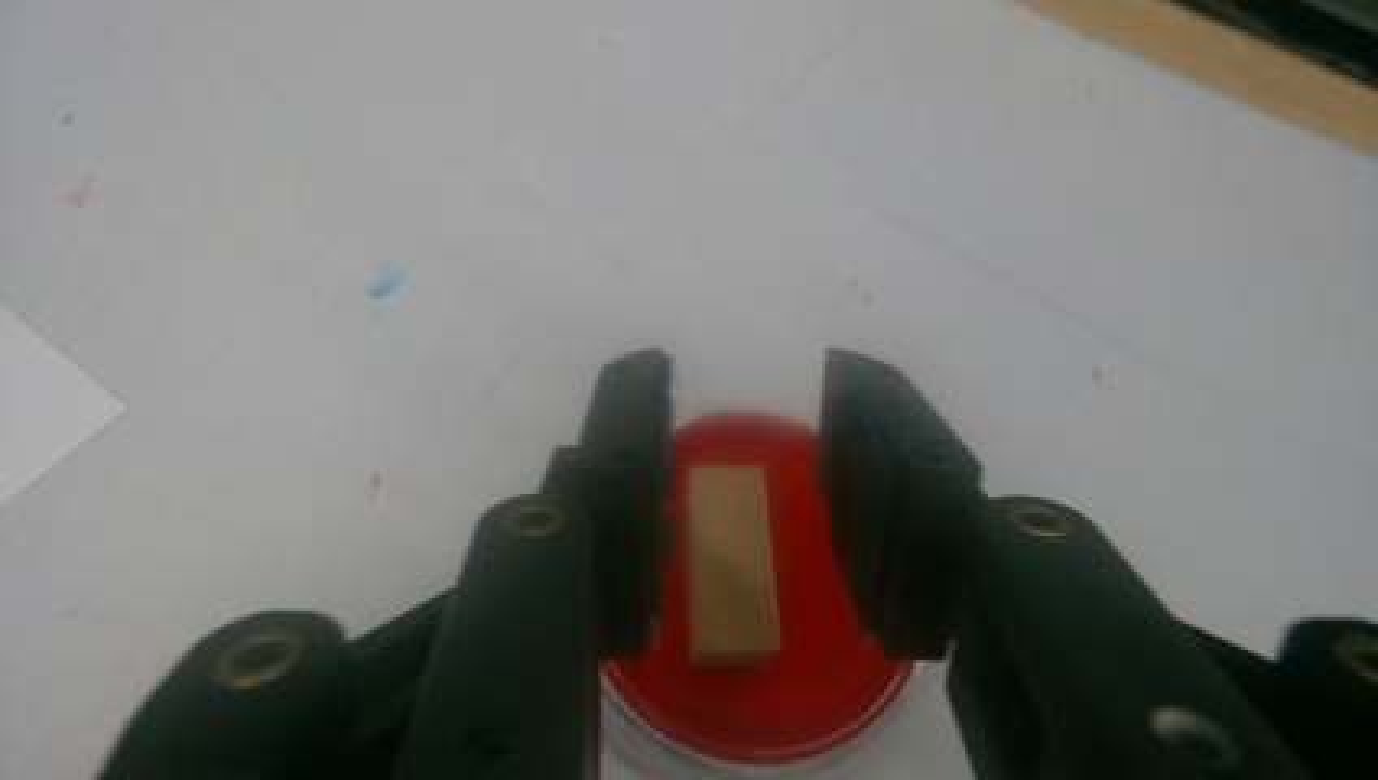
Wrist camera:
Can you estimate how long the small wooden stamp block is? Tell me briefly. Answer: Approximately 1.4 in.
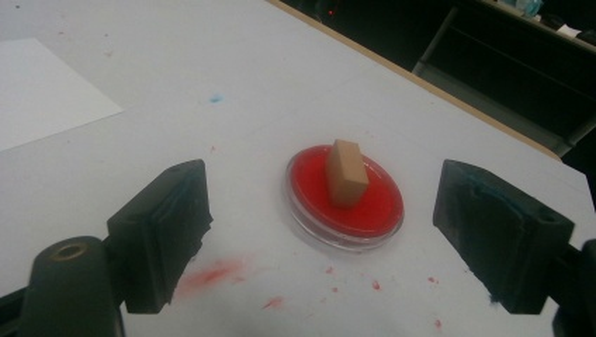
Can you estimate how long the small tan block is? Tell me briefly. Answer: Approximately 1.6 in.
